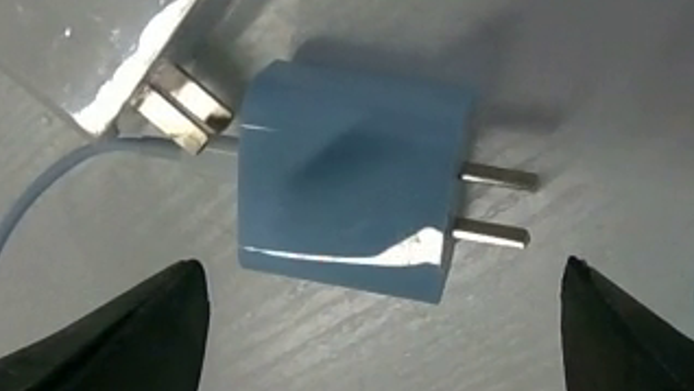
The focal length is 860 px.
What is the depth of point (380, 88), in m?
0.166
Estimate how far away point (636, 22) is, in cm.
16.7
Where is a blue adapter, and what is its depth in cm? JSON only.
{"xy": [352, 158], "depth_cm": 16.2}
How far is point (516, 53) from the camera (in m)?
0.173
